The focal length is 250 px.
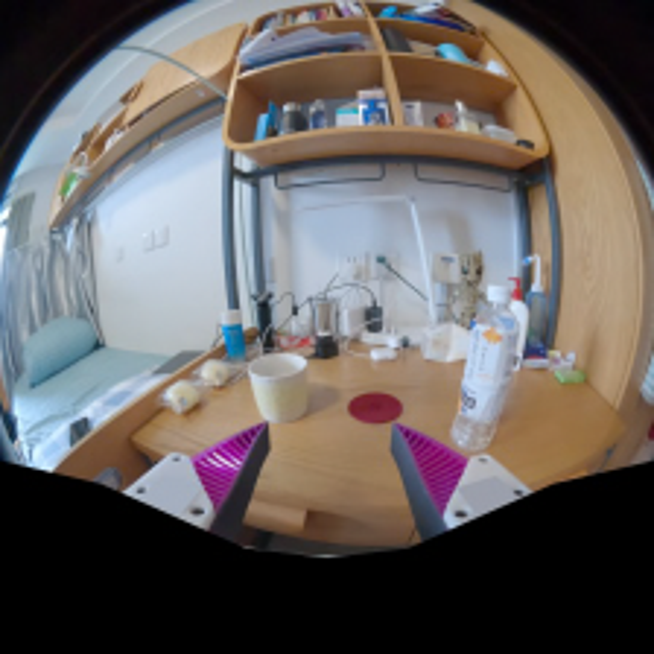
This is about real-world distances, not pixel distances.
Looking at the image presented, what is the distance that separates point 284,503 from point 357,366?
1.185 ft

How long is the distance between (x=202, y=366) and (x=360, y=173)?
650mm

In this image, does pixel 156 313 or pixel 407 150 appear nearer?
pixel 407 150

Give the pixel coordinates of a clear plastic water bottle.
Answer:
[486,375]

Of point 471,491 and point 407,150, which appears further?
point 407,150

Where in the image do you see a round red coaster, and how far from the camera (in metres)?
(375, 407), 0.393 metres

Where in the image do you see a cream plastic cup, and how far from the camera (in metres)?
(278,386), 0.342 metres

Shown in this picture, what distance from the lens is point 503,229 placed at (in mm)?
613

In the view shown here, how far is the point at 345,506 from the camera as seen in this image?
0.705ft

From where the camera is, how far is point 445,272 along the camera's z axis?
65.4 cm

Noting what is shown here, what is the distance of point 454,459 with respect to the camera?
0.303ft

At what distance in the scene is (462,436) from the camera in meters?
0.268

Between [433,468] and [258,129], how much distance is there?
0.692 metres

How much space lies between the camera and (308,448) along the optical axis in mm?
312

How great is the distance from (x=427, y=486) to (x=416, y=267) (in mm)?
704

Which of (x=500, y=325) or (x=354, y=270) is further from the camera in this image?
(x=354, y=270)

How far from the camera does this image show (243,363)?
56.4 cm

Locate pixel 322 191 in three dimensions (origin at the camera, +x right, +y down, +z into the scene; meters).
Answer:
(-0.018, -0.406, 0.697)

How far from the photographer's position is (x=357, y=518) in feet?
0.673

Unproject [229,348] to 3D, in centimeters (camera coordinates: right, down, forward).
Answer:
(-23.4, 5.5, 56.7)
